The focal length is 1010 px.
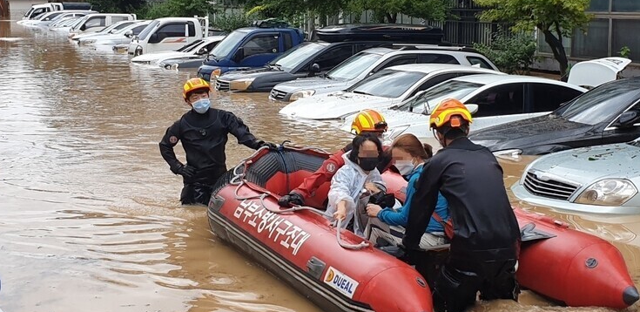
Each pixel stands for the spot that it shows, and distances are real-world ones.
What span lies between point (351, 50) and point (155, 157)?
823 cm

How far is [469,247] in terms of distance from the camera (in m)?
6.51

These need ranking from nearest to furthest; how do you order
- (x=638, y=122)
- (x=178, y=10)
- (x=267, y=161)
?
(x=267, y=161)
(x=638, y=122)
(x=178, y=10)

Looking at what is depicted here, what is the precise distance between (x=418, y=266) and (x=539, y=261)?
90 centimetres

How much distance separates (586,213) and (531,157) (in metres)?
2.74

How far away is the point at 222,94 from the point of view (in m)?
22.4

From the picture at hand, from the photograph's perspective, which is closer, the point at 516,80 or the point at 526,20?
the point at 516,80

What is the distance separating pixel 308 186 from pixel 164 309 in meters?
1.57

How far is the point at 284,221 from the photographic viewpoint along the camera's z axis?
7.89 metres

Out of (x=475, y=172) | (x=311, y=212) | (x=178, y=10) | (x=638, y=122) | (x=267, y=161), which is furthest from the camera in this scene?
(x=178, y=10)

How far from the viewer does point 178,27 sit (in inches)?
1422

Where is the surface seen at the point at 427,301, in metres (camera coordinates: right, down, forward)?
(0.68, 0.93, 6.42)

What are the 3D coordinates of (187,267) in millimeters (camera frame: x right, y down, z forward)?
(-1159, 972, 8823)

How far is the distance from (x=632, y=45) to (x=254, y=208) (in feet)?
53.2

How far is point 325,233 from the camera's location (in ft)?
24.1

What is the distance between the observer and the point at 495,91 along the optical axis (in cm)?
1428

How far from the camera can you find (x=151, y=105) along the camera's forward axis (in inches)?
834

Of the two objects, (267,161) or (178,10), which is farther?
(178,10)

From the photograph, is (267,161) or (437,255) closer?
(437,255)

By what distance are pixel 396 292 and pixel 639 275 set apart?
111 inches

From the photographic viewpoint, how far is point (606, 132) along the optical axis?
12178mm

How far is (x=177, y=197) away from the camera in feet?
38.5

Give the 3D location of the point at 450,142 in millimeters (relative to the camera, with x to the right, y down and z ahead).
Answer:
(859, -89, 6627)
